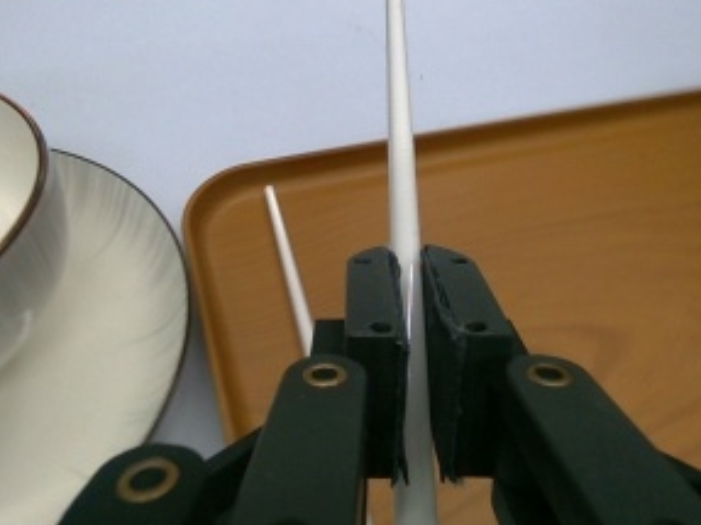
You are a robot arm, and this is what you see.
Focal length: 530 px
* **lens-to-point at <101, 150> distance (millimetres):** 256
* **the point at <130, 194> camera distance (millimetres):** 201
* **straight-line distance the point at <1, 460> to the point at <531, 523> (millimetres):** 162
